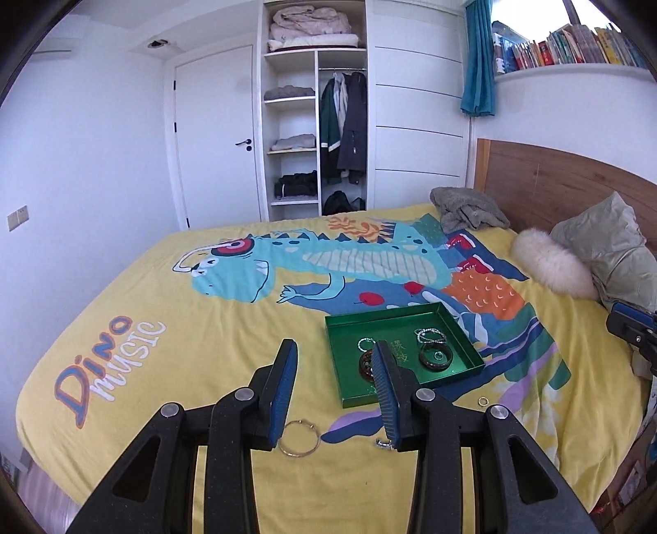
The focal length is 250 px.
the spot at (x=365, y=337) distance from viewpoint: 55.7 cm
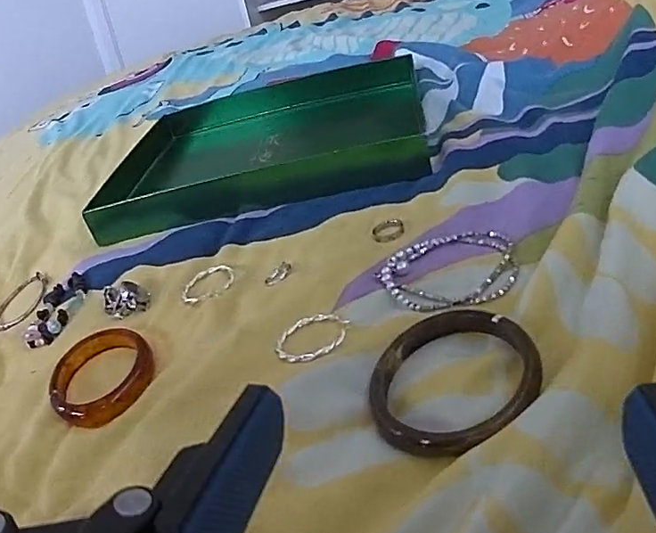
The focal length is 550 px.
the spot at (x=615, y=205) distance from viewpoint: 25.5 cm
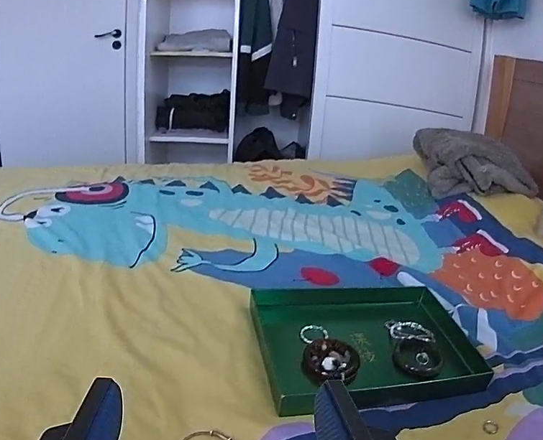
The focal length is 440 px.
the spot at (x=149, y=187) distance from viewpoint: 112.7 cm
